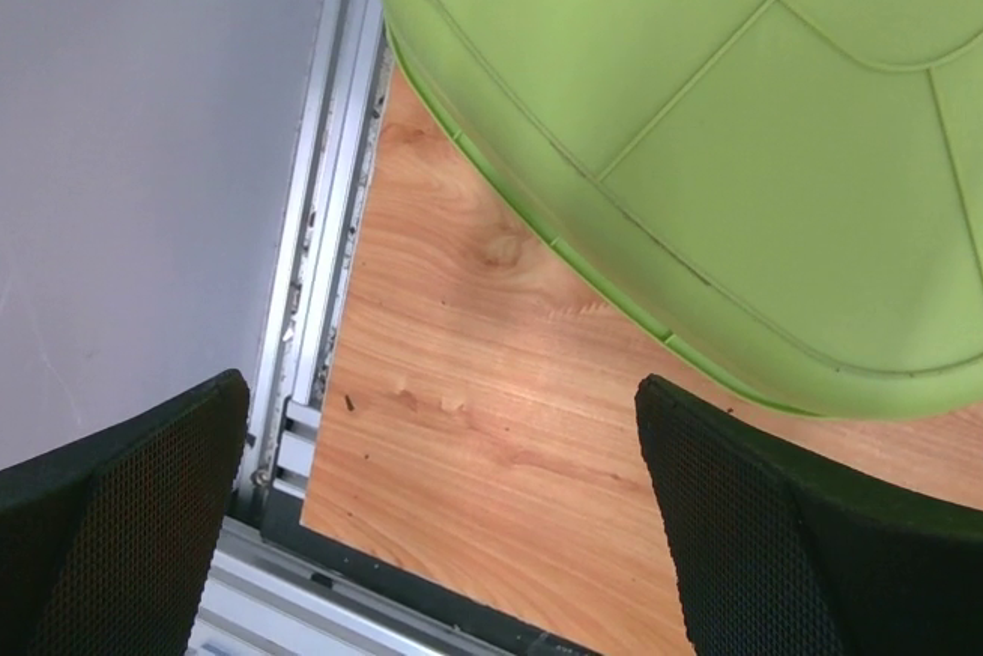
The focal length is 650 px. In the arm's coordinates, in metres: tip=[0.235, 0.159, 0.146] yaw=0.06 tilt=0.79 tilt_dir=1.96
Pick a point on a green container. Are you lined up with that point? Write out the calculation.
Green container: at (756, 110)
Going straight down, the gripper lands at: (543, 306)
Gap right in the image: about 0.068 m
Gap up in the image: about 0.068 m
Image right, in the arm's axes = (cos(yaw), sin(yaw)) = (cos(0.06), sin(0.06)) = (0.998, 0.060)
Image up, in the arm's axes = (-sin(yaw), cos(yaw)) = (-0.060, 0.998)
Move = gap right * image right + gap up * image up = 0.068 * (0.998, 0.060) + 0.068 * (-0.060, 0.998) = (0.064, 0.072) m
New position = tip + move = (0.235, 0.159) + (0.064, 0.072) = (0.299, 0.231) m
Distance to move = sqrt(0.064^2 + 0.072^2) = 0.096 m
Lined up (within 0.02 m)? 0.096 >= 0.02, so no
